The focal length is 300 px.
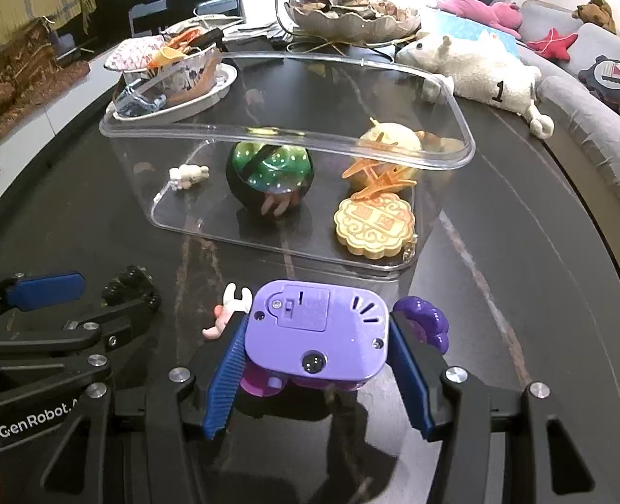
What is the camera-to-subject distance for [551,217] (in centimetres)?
23.3

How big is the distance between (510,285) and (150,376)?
0.255 meters

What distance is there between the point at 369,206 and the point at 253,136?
0.109 m

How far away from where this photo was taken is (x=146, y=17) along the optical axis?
1319mm

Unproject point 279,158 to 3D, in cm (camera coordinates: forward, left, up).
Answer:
(18.1, 1.9, 5.9)

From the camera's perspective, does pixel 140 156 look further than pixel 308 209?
No

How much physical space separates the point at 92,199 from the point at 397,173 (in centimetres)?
29.0

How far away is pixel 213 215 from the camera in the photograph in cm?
22.5

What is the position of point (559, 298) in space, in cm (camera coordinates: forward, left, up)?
(17.6, -20.4, -4.2)

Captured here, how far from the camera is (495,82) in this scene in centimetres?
35.6

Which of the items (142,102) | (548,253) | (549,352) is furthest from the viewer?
(548,253)

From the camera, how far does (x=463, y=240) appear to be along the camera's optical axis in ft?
0.700

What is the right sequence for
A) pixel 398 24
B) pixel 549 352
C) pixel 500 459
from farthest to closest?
pixel 398 24 → pixel 549 352 → pixel 500 459

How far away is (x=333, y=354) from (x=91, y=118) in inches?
65.44

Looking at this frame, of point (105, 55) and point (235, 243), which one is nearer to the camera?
point (235, 243)

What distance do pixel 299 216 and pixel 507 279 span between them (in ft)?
0.559

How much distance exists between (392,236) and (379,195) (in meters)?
0.039

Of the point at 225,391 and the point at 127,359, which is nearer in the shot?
the point at 225,391

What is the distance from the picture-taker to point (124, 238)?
0.696 ft

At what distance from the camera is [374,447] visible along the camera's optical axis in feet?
0.419

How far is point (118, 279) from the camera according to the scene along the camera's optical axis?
15.6cm

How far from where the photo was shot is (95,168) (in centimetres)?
27.7

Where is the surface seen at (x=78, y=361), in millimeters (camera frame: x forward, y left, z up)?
(70, 76, -37)
